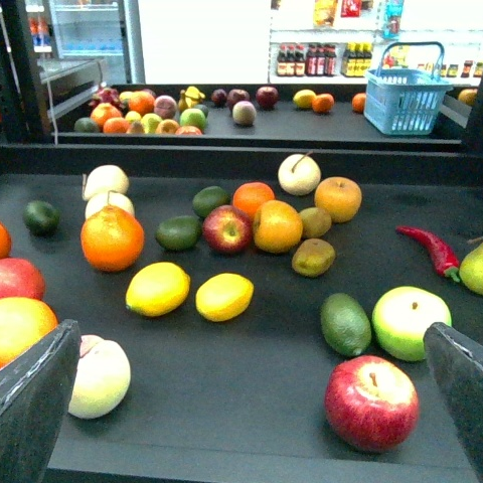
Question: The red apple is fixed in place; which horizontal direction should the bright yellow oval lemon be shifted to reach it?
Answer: right

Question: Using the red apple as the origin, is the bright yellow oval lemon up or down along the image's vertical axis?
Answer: up

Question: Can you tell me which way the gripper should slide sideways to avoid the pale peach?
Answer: right

